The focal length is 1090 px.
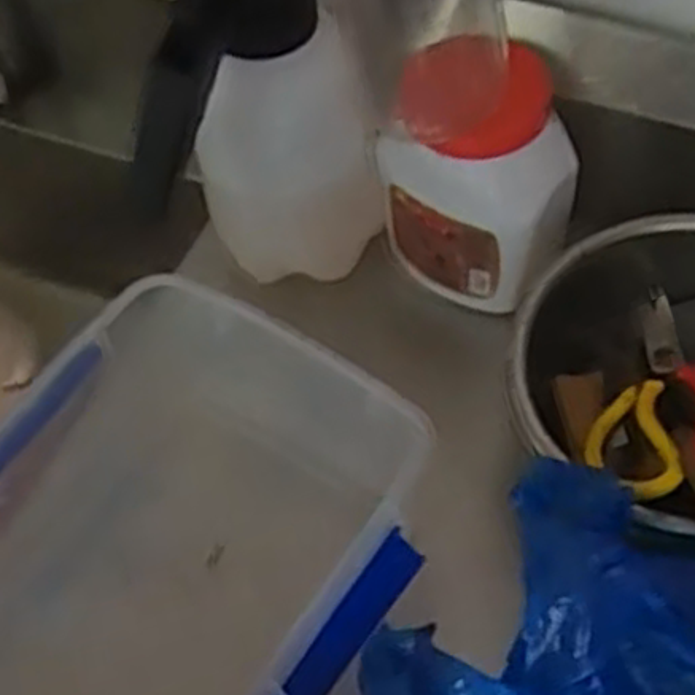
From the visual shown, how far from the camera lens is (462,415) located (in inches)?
29.79

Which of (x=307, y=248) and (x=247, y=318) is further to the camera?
(x=307, y=248)

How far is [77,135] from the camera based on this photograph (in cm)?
96.4

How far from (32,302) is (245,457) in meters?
0.500

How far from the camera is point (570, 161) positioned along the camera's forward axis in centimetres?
72.3

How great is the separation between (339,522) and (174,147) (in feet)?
0.841

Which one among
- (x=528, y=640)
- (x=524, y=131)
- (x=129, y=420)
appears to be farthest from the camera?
(x=129, y=420)

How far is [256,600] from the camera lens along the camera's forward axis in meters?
0.734

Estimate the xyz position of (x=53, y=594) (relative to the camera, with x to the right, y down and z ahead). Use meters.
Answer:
(-0.209, 0.176, 0.783)

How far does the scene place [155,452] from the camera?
0.764m

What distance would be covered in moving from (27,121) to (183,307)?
1.150 ft

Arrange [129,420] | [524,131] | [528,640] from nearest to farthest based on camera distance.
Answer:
[528,640] → [524,131] → [129,420]

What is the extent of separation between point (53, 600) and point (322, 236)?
325 mm

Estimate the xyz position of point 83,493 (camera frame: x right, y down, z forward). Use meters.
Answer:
(-0.186, 0.104, 0.781)

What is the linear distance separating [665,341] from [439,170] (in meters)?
0.184

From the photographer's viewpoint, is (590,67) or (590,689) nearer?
(590,689)

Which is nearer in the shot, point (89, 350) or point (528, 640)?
point (528, 640)

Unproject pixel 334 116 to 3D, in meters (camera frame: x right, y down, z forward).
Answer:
(-0.008, -0.151, 0.734)

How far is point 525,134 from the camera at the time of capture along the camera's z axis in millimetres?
691

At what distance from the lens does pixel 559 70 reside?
75.5cm

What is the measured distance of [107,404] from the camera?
0.767 meters

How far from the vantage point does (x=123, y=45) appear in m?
0.938

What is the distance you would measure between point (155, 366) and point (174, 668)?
0.209 m
